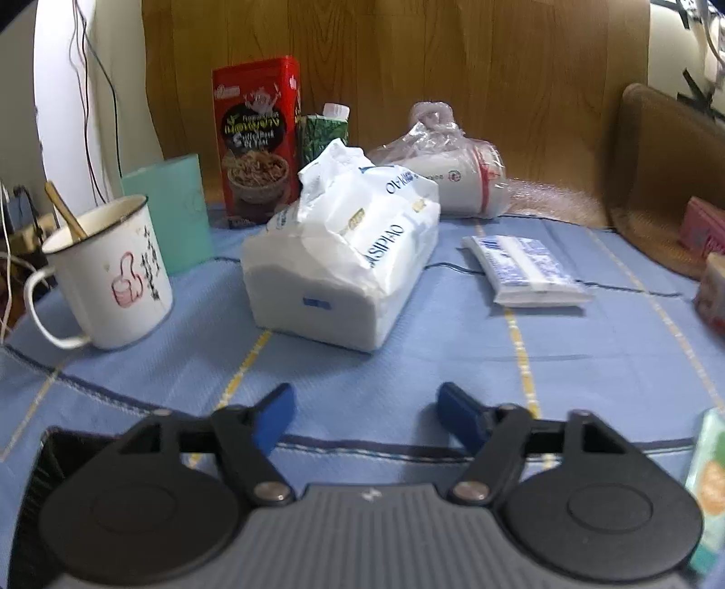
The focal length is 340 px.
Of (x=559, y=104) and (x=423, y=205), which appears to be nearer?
(x=423, y=205)

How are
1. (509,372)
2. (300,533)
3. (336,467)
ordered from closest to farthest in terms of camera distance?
(300,533), (336,467), (509,372)

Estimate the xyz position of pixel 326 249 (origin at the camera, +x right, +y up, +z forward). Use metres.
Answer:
(-0.022, 0.029, 0.158)

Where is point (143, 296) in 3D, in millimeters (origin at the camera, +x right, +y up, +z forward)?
(-149, 9, 185)

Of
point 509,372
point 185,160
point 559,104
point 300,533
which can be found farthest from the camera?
point 559,104

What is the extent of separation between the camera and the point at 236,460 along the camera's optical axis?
6.8cm

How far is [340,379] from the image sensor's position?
6.58 inches

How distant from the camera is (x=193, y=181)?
0.805ft

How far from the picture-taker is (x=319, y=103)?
1.249ft

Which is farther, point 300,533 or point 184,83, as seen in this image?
point 184,83

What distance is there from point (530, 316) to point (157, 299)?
0.254 meters

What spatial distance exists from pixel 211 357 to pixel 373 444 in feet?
0.352

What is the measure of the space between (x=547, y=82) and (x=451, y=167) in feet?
0.689

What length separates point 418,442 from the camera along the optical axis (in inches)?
5.36

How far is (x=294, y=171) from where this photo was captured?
1.068 feet

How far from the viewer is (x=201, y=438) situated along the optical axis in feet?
0.272

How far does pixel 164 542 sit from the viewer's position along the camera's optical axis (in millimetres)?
39

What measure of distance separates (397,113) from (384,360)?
0.348 m

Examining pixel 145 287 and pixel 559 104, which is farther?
pixel 559 104

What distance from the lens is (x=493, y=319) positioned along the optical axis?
205 mm

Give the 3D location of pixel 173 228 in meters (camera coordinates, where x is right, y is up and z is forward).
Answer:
(-0.167, 0.069, 0.243)

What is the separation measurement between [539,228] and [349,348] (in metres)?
0.283

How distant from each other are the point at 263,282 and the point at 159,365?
8.4cm
